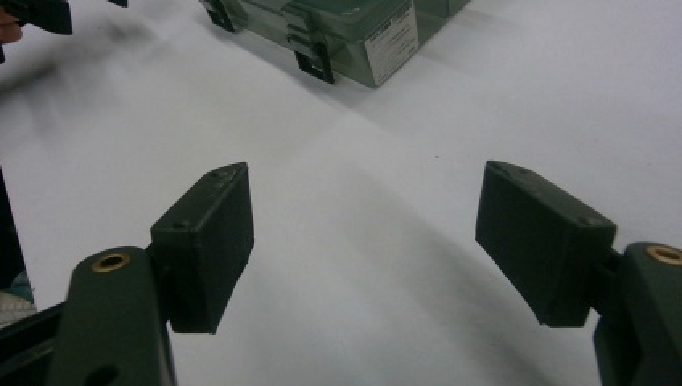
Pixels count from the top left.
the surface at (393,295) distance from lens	13.0 cm
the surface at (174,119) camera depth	23.3 cm
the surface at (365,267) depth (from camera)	13.9 cm
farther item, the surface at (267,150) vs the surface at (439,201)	the surface at (267,150)
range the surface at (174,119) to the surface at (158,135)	1.5 cm
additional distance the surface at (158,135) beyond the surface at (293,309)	9.0 cm
